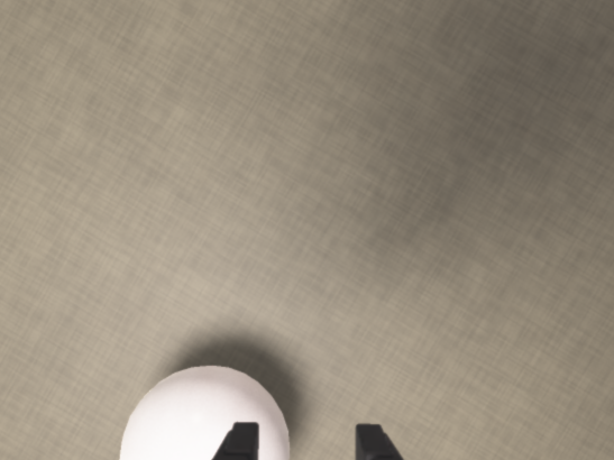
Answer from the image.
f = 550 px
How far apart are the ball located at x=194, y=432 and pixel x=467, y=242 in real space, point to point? 143 millimeters
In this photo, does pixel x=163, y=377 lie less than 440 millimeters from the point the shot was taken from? yes
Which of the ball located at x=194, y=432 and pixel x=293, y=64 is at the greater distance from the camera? pixel x=293, y=64
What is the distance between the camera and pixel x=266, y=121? 250 millimeters
